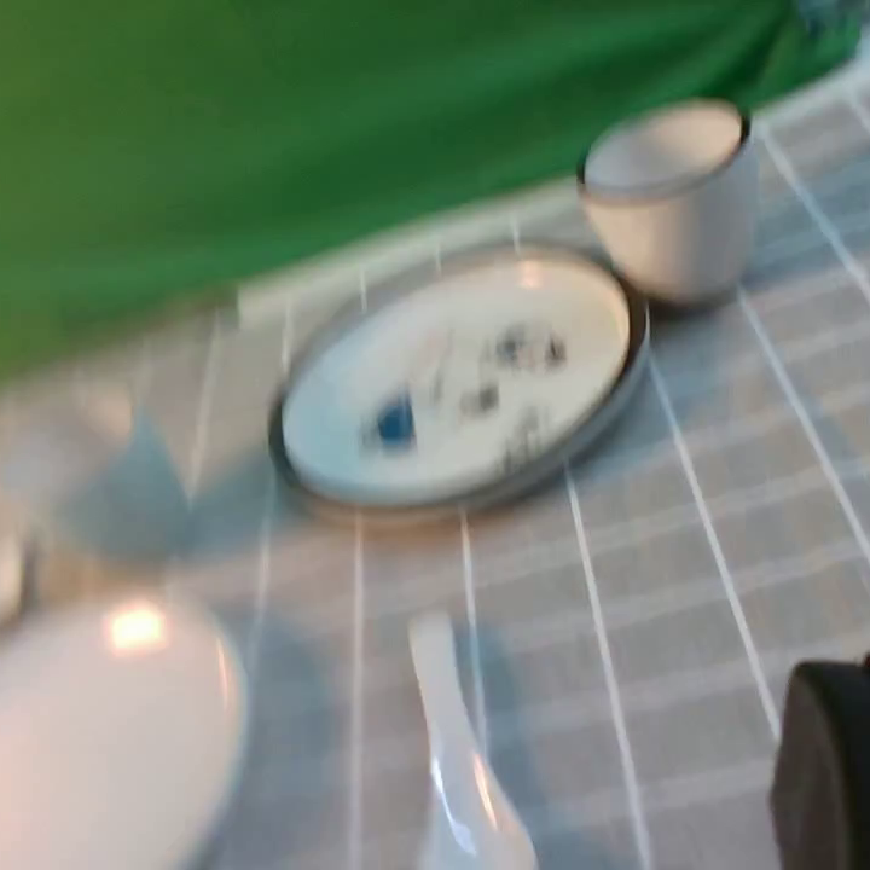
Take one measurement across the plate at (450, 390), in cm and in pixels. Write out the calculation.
Actual span ~ 18.4 cm
Opposite edges: (276, 460), (646, 316)
Span in the image = sqrt((646 - 276)**2 + (460 - 316)**2) = 397 px
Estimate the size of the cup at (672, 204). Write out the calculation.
Actual span ~ 9.3 cm
Opposite edges: (657, 110), (688, 304)
Span in the image = sqrt((688 - 657)**2 + (304 - 110)**2) = 196 px
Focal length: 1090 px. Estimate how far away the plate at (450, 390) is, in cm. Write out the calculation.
Depth = focal length * actual span / span in the image = 1090 * 18.4 / 397 = 50.5 cm
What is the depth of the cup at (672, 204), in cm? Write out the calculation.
Depth = focal length * actual span / span in the image = 1090 * 9.3 / 196 = 51.7 cm
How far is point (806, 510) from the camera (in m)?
0.407
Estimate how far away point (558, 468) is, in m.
0.472
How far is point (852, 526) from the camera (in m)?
0.394
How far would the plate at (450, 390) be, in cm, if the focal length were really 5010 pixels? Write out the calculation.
Depth = focal length * actual span / span in the image = 5010 * 18.4 / 397 = 232.2 cm
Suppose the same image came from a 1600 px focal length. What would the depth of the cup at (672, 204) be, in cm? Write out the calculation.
Depth = focal length * actual span / span in the image = 1600 * 9.3 / 196 = 75.9 cm
